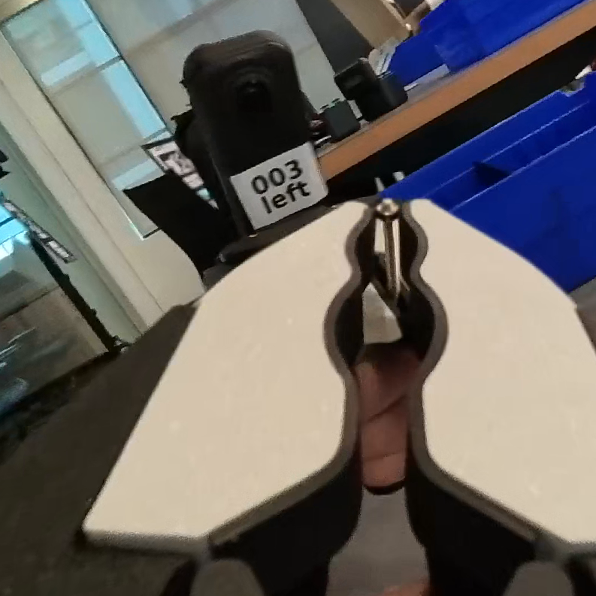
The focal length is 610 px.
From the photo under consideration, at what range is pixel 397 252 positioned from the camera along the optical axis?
0.419 ft

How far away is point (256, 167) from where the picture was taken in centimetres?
27.2

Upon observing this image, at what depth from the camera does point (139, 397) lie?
0.084 m

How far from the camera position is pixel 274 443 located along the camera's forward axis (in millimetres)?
76
